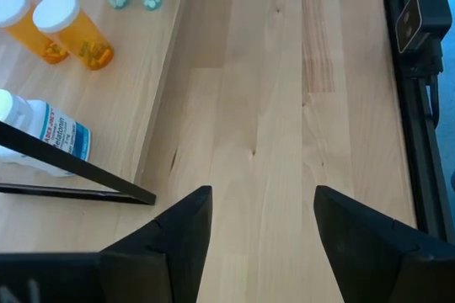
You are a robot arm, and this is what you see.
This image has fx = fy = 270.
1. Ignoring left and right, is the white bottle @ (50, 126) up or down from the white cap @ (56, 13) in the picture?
Down.
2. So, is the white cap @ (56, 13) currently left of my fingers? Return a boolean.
True
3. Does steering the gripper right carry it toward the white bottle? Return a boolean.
False
